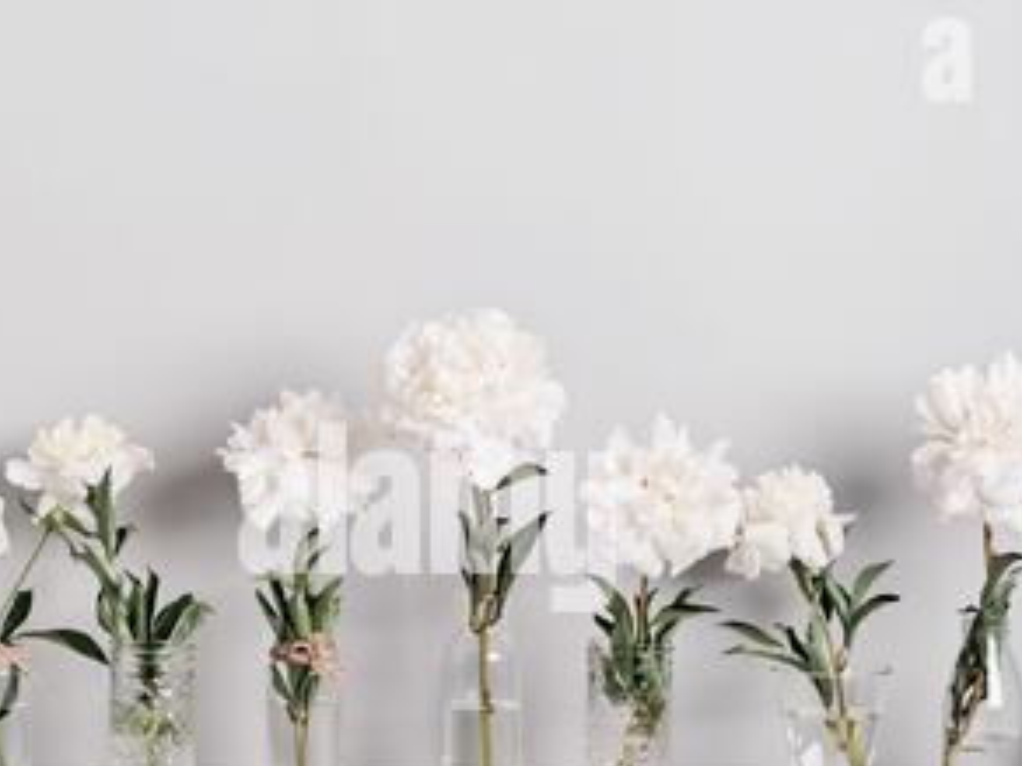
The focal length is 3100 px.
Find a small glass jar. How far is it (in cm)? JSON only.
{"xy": [988, 736], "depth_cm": 236.9}
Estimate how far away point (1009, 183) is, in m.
2.452
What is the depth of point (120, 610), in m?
2.394
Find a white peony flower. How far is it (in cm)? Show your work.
Pixel: (474, 393)
Endpoints: (390, 348), (551, 435)
Apparent size = √((551 − 390)² + (435 − 348)²) = 183 px
Real size ≈ 13.6 cm
Distance from the camera = focal length × real size ÷ apparent size = 3100 × 13.6 ÷ 183 = 230.4 cm
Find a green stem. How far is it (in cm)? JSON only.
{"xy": [974, 676], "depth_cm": 237.7}
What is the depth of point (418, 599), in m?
2.476
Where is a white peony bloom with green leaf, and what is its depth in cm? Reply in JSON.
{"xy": [995, 438], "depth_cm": 233.3}
